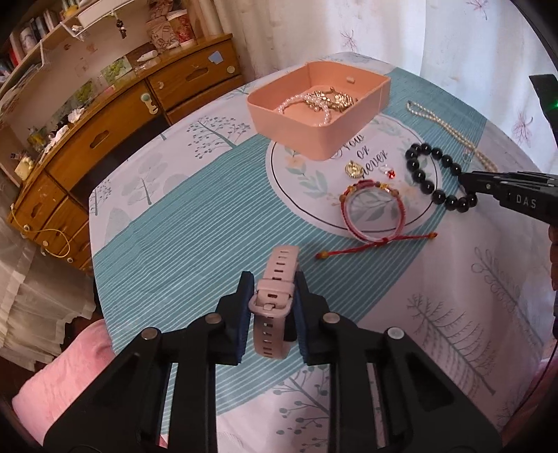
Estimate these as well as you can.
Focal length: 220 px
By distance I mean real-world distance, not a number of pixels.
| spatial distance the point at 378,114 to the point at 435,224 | 17.3 cm |
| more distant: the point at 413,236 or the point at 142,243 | the point at 142,243 |
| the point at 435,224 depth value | 15.4 cm |
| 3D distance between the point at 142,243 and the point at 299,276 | 17.9 cm |
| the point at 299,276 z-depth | 10.4 cm |
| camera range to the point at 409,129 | 22.1 cm |
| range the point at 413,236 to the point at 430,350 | 9.5 cm |
